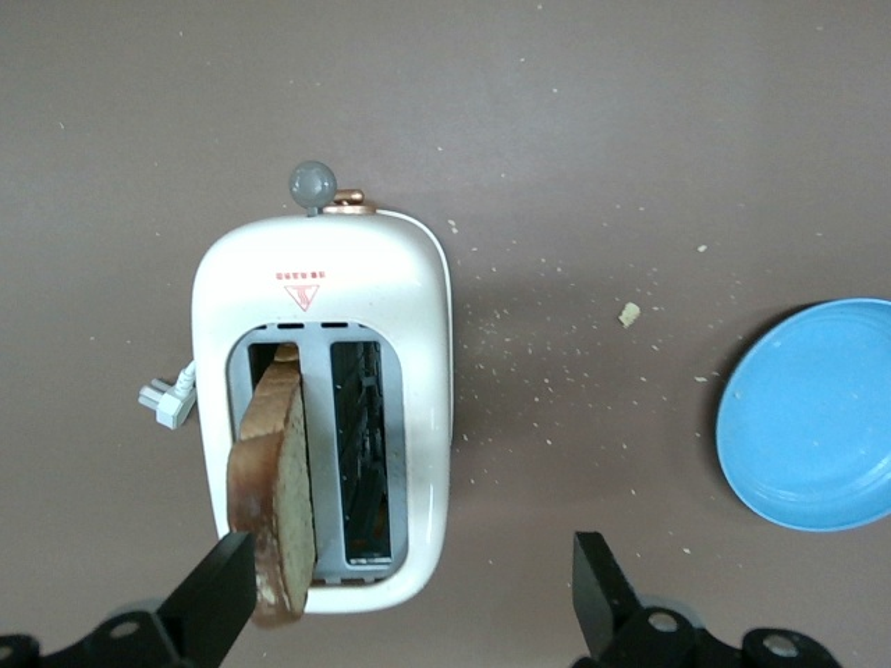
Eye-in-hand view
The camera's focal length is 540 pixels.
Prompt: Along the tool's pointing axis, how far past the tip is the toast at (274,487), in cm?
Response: Around 5.3 cm

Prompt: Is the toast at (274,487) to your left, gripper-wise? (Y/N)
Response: Y

